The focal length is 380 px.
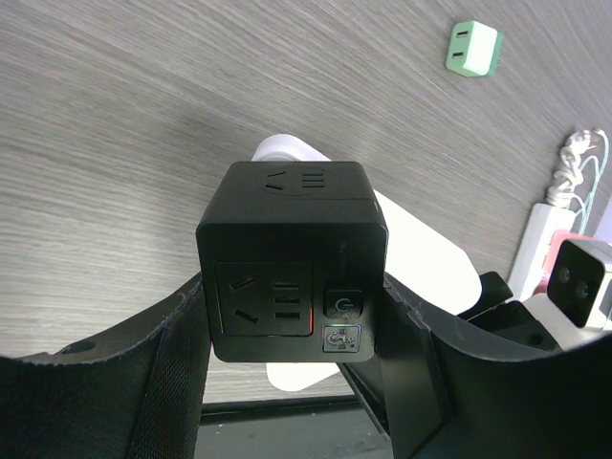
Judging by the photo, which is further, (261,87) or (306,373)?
(261,87)

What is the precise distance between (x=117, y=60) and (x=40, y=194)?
86 millimetres

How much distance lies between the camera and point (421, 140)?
367 millimetres

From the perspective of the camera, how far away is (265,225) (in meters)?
0.110

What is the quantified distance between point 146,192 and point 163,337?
17.5 centimetres

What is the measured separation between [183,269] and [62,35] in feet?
0.502

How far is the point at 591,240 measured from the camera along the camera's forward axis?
22.0 centimetres

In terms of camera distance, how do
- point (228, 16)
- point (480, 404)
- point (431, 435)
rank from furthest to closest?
point (228, 16) > point (431, 435) > point (480, 404)

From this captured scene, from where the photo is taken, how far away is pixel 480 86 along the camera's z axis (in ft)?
1.299

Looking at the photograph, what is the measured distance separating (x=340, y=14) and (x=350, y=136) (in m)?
0.091

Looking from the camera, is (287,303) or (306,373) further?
(306,373)

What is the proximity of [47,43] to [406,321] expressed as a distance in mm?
220

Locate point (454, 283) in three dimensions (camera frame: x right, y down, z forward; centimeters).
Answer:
(7.9, 2.8, 20.0)

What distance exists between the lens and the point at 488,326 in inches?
8.58

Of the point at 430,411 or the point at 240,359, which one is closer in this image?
the point at 430,411

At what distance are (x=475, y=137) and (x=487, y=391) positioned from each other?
40.9cm

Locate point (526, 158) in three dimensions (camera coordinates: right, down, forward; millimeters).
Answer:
(288, -96, 487)

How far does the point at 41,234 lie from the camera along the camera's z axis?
0.212 m

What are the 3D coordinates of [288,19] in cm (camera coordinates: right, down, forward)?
(-1.3, -14.8, 26.0)

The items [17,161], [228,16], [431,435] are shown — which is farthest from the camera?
[228,16]

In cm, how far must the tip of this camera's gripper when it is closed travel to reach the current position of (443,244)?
8.9

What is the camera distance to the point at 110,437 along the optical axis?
2.54 inches

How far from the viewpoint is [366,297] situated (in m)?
0.122

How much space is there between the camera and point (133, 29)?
0.210 m

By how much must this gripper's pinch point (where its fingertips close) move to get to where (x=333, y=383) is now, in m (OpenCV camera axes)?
(0.031, 0.142, 0.243)

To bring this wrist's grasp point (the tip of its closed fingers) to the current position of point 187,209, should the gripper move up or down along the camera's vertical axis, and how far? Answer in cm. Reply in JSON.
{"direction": "up", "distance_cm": 3.3}

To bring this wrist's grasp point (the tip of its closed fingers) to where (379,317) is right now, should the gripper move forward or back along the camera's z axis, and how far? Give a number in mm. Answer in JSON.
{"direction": "back", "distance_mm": 18}
